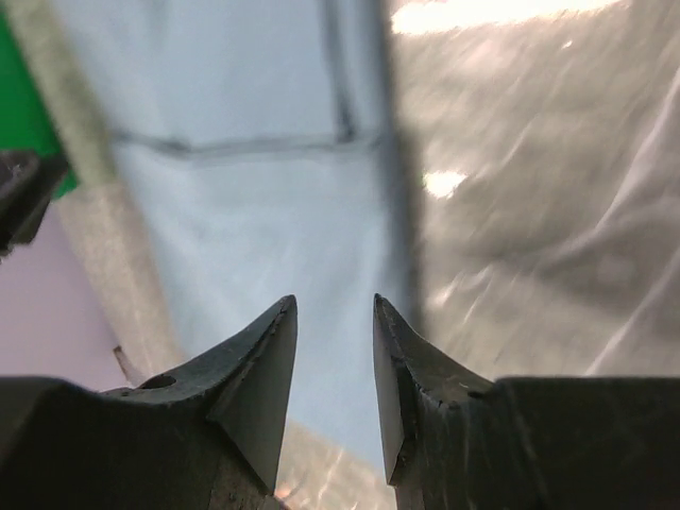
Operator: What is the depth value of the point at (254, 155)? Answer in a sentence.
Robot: The point at (254, 155) is at a depth of 223 mm.
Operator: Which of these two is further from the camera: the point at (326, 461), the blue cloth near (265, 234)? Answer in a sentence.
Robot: Of the two, the point at (326, 461) and the blue cloth near (265, 234), the farther is the point at (326, 461).
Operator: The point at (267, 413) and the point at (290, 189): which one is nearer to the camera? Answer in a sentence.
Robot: When the point at (267, 413) and the point at (290, 189) are compared by distance to the camera, the closer is the point at (267, 413).
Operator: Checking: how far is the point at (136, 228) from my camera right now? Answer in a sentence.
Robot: The camera depth at the point at (136, 228) is 406 mm.
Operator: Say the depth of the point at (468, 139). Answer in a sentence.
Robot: The point at (468, 139) has a depth from the camera of 139 mm.
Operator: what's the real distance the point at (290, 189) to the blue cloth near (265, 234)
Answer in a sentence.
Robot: The point at (290, 189) and the blue cloth near (265, 234) are 47 mm apart.
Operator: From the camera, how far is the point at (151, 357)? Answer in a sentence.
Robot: The point at (151, 357) has a depth from the camera of 624 mm.
